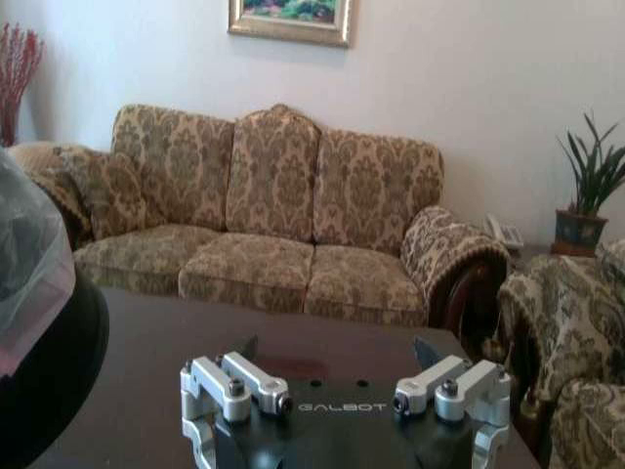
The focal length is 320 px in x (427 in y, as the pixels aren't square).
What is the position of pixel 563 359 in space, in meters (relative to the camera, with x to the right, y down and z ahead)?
(0.794, 0.289, 1.000)

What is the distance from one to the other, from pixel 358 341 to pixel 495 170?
1759 millimetres

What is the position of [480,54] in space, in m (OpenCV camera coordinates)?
(1.077, -0.893, 2.046)

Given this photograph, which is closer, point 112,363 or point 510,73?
point 112,363

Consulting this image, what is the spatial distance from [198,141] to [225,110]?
352 millimetres

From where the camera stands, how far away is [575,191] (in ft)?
7.007

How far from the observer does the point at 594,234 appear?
74.93 inches

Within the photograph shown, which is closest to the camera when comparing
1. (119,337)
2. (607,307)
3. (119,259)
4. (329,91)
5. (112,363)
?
(112,363)

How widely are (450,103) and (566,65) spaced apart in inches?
29.27

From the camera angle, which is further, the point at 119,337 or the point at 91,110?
the point at 91,110

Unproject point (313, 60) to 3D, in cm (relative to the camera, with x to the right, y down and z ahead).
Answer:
(-0.6, -88.7, 210.8)

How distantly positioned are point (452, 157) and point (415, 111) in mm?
347

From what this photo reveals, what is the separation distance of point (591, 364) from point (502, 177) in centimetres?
139.7

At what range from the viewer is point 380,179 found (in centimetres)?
186.5

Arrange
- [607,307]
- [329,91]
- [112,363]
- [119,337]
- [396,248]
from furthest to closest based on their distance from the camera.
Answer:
1. [329,91]
2. [396,248]
3. [607,307]
4. [119,337]
5. [112,363]

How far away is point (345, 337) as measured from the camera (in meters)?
0.918

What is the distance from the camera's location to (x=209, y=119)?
193.9cm

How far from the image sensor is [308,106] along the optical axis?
2.157 m

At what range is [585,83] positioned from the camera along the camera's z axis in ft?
6.700

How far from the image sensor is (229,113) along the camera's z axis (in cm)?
219.0

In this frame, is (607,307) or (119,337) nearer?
(119,337)

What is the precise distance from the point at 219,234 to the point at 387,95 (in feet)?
4.210

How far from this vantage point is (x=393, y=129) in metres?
2.136
